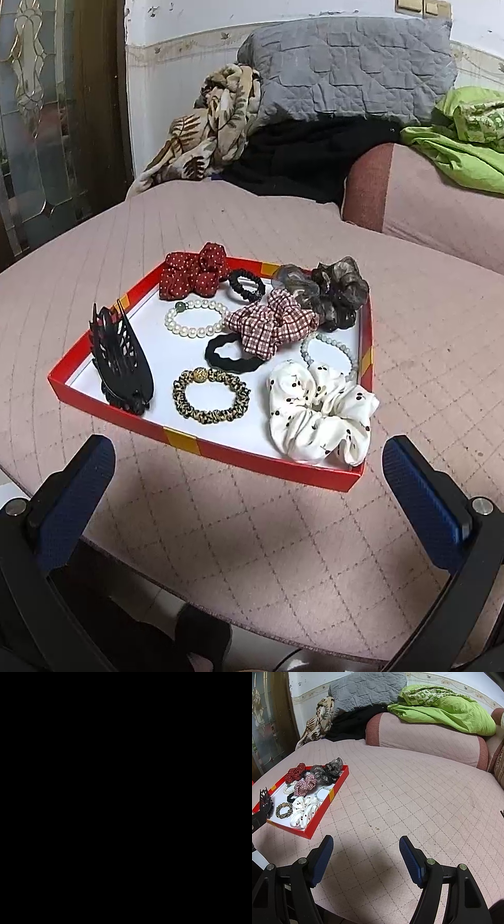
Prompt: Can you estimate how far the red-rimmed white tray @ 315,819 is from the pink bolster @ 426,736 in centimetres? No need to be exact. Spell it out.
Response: Sixty-five centimetres.

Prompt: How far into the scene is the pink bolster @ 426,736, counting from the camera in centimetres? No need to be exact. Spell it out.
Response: Fifty-five centimetres.

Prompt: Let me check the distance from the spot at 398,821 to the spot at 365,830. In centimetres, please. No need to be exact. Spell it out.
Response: Seven centimetres.

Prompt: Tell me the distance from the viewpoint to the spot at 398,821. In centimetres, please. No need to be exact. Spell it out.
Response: Twenty-five centimetres.

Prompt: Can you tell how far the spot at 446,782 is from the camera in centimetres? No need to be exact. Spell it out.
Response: Thirty-seven centimetres.

